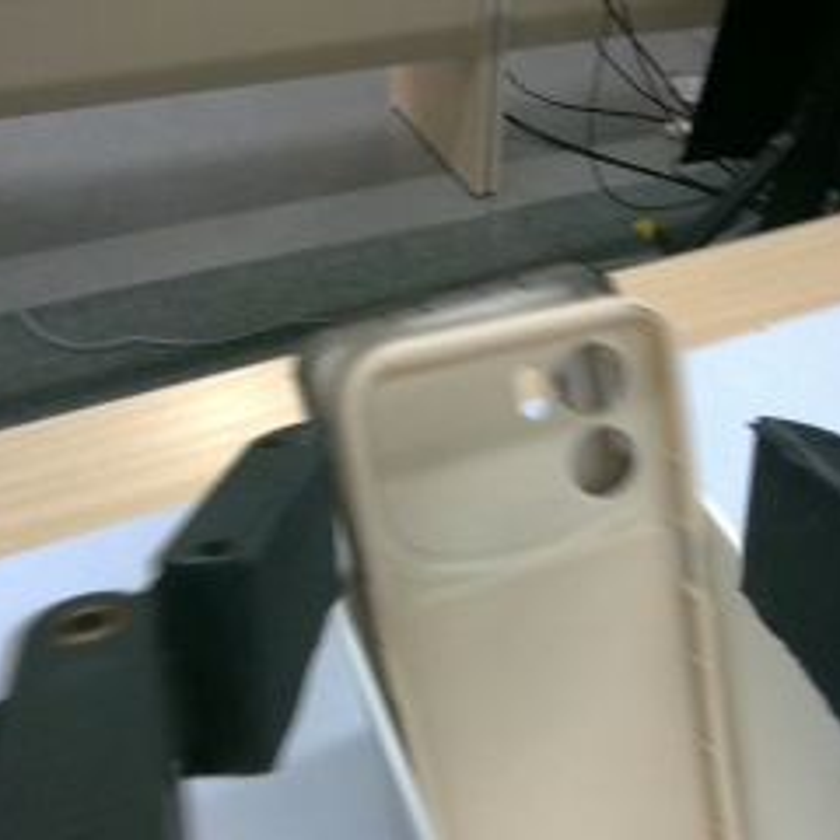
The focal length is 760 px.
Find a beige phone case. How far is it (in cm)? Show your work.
Pixel: (512, 446)
Edges: (365, 617), (700, 561)
Span in the image = √((700 − 365)² + (617 − 561)²) = 340 px
Physical span ≈ 8.4 cm
Distance = focal length × physical span / span in the image = 760 × 8.4 / 340 = 18.8 cm
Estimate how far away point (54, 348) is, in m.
1.41
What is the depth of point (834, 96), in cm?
132.3
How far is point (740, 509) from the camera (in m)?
0.32
